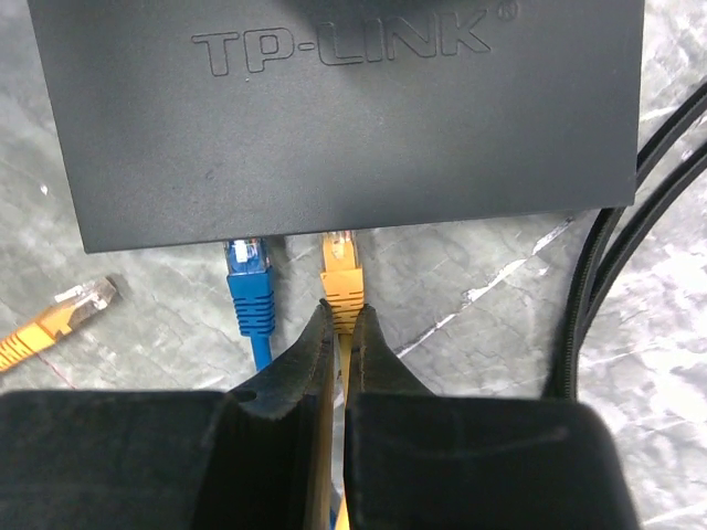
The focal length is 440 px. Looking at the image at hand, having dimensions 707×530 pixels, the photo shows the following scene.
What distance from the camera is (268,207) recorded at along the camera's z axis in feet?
0.402

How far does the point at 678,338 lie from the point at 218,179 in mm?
170

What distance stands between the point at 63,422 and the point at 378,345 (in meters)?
0.078

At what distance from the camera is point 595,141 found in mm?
120

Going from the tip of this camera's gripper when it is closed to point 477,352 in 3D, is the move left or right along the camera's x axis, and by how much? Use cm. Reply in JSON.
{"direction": "right", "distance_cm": 4.8}

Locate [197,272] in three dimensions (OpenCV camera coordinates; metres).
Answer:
(-0.057, 0.003, 0.151)

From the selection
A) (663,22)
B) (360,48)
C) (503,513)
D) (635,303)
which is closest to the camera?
(503,513)

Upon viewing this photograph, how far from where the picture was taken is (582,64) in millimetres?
116

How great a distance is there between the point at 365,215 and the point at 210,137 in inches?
1.87

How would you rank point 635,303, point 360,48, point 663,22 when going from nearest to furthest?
point 360,48
point 663,22
point 635,303

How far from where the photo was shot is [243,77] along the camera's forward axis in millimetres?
115

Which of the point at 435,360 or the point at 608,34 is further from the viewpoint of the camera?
the point at 435,360

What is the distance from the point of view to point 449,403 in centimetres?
3.4

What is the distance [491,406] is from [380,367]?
0.059m

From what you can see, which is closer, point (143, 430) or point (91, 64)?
point (143, 430)

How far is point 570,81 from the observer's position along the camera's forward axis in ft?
0.382

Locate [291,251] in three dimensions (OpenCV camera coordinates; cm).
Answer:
(-2.4, -0.4, 15.0)

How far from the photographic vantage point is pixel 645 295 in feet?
0.510

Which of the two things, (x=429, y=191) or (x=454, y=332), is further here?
(x=454, y=332)

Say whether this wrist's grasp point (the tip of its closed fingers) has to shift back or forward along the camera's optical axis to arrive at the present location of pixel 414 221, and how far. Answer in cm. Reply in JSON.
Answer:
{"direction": "back", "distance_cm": 2.5}

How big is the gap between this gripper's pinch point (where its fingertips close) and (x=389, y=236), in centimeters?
3.1

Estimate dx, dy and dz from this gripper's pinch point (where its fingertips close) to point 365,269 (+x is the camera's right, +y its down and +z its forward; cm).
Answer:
(0.6, -1.6, 0.3)

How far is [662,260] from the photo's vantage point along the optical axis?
153 millimetres

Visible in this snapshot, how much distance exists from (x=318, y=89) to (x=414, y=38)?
0.029 meters

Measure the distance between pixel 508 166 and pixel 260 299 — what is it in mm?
86

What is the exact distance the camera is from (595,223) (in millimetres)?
143

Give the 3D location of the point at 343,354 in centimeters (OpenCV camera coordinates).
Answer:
(-0.5, 2.3, 10.7)
